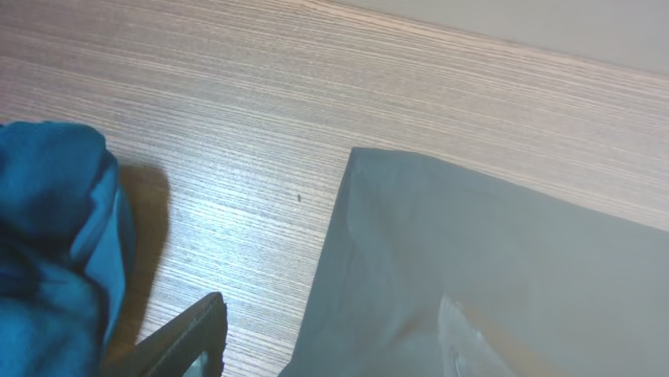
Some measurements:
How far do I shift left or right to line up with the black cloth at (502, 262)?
Right 4 in.

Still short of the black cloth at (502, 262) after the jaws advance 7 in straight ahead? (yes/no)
No.

